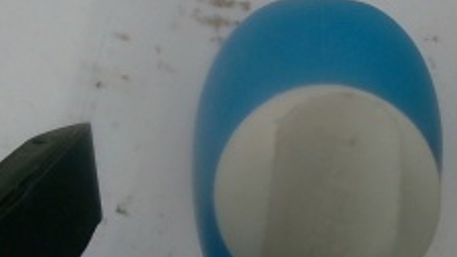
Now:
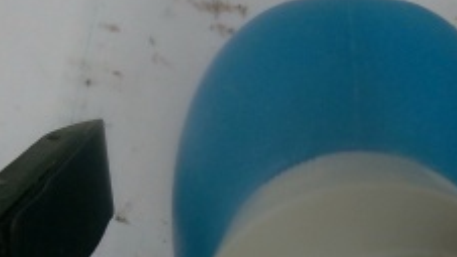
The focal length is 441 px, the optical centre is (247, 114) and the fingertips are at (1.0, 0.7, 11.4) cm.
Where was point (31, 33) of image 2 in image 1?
[48, 38]
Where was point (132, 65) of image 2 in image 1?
[139, 71]
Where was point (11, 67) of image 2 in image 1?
[28, 69]
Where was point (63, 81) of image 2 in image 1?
[76, 83]
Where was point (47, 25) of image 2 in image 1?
[64, 32]
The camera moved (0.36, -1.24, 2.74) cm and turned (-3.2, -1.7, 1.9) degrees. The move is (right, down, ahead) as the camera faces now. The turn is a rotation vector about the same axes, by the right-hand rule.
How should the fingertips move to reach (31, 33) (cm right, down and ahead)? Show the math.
Match in image 1: (48, 38)
Lens distortion: small
With the camera's turn undone = (48, 38) rotated by (3.2, 1.7, -1.9) degrees = (59, 20)
Parallax in x = 59 − 31 = 28 px
Pixels from centre = 59 − 247 = -188 px
Depth = (focal length × move right − pixels from centre × move ahead) ÷ parallax = (441 × 0.36 − (-188) × 2.74) ÷ 28 = (158.76 − (-515.12)) ÷ 28 = 673.88 ÷ 28 = 24.1 cm
Right of the camera = (x − centre x) × depth ÷ focal length = (31 − 247) × 24.1 ÷ 441 = -11.8 cm
Down from the camera = (y − centre y) × depth ÷ focal length = (33 − 114) × 24.1 ÷ 441 = -4.4 cm
From the fingertips = (right, down, depth) − fingertips = (-11.8, -4.4, 24.1) − (1.0, 0.7, 11.4) = (-12.8, -5.1, 12.7) cm
Between the fingers? no
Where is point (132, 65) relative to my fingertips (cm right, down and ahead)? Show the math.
Match in image 1: (139, 71)
Lens distortion: small
With the camera's turn undone = (139, 71) rotated by (3.2, 1.7, -1.9) degrees = (150, 50)
Parallax in x = 150 − 132 = 18 px
Pixels from centre = 150 − 247 = -97 px
Depth = (focal length × move right − pixels from centre × move ahead) ÷ parallax = (441 × 0.36 − (-97) × 2.74) ÷ 18 = (158.76 − (-265.78)) ÷ 18 = 424.54 ÷ 18 = 23.6 cm
Right of the camera = (x − centre x) × depth ÷ focal length = (132 − 247) × 23.6 ÷ 441 = -6.2 cm
Down from the camera = (y − centre y) × depth ÷ focal length = (65 − 114) × 23.6 ÷ 441 = -2.6 cm
From the fingertips = (right, down, depth) − fingertips = (-6.2, -2.6, 23.6) − (1.0, 0.7, 11.4) = (-7.2, -3.3, 12.2) cm
Between the fingers? no
